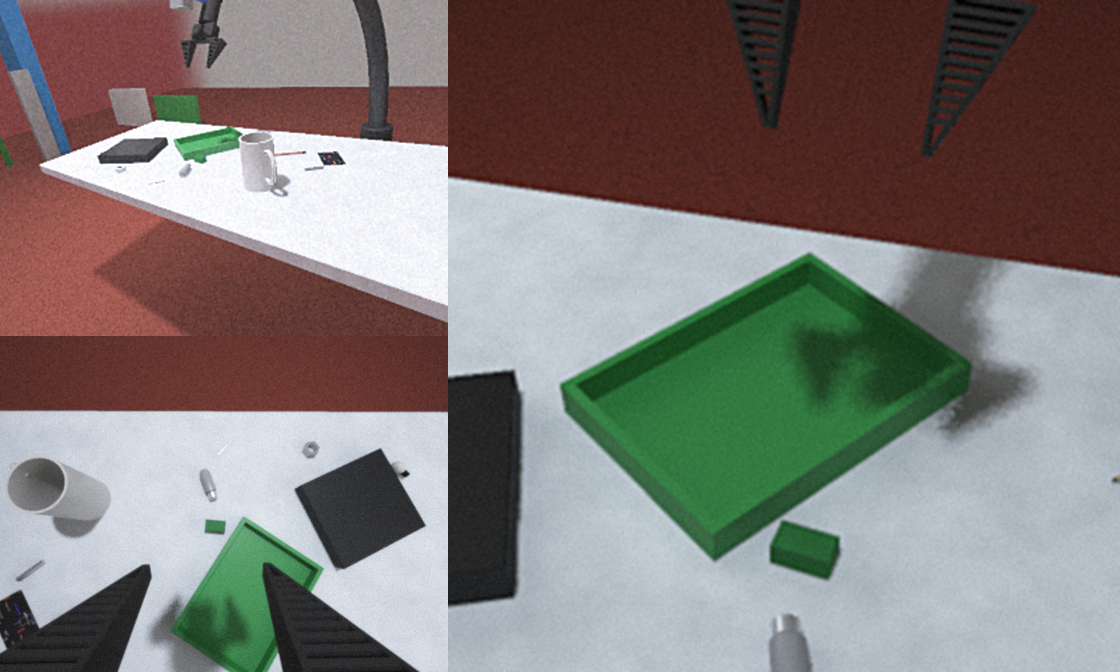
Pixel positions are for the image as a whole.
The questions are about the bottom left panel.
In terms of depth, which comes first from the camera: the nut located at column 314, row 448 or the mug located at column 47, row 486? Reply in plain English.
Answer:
From the camera's viewpoint, the closer of the nut located at column 314, row 448 and the mug located at column 47, row 486 is the mug.
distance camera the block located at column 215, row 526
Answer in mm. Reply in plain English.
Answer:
The estimated depth of the block located at column 215, row 526 from the camera is 362 millimeters.
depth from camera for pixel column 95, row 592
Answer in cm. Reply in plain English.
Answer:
Pixel column 95, row 592 has a depth from the camera of 35.5 centimeters.
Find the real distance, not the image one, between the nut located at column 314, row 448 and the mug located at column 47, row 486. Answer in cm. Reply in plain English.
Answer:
The nut located at column 314, row 448 and the mug located at column 47, row 486 sit about 45.2 centimeters from each other.
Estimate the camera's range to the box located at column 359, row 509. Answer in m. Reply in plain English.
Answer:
In this image, the depth of the box located at column 359, row 509 is roughly 0.367 meters.
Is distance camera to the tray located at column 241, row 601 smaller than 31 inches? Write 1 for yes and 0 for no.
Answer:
1
